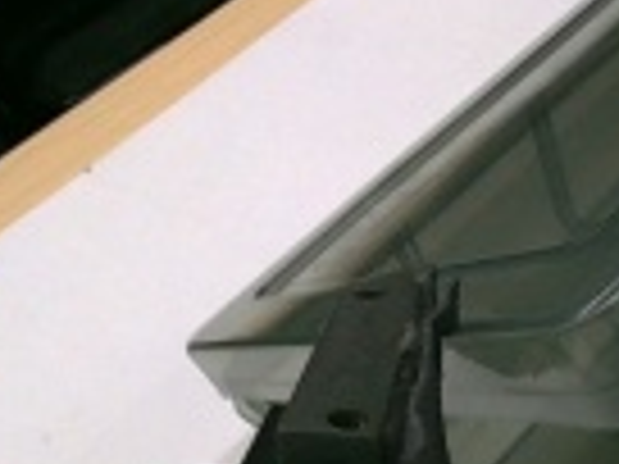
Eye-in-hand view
Point (x=166, y=197) vs point (x=211, y=416), which is nearer the lens?
=> Point (x=211, y=416).
What depth would a depth sensor at the camera report for point (x=216, y=38)? Answer in cm.
=> 49.3 cm.
How far is point (x=575, y=61) from where the picture was taken? Answer in cm.
=> 23.8 cm.
Compared with point (x=193, y=138), is point (x=530, y=220) closer to the camera? Return a boolean.
=> True
So how far away from us is point (x=466, y=166) in this picture? Answer in cm.
=> 22.4 cm.
